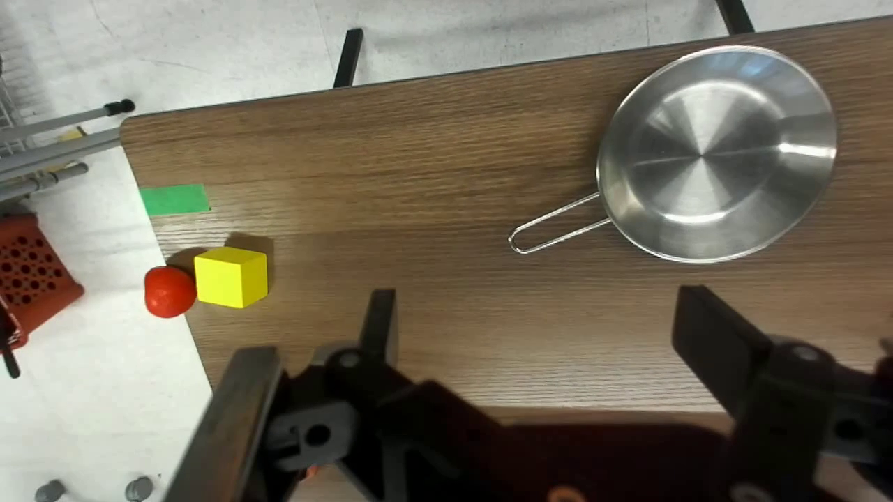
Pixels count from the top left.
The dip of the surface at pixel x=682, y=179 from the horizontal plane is 2°.
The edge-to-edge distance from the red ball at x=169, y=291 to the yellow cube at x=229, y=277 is 1.6 cm.
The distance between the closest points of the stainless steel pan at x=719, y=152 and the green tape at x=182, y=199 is 24.6 cm.
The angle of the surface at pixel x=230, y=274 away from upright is 88°.
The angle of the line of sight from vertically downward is 24°.
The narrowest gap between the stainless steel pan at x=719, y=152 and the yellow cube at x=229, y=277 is 20.0 cm.
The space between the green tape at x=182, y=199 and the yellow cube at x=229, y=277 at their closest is 3.0 cm.
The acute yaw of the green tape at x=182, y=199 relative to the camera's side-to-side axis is 6°.
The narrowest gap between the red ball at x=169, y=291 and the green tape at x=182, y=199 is 4.1 cm.
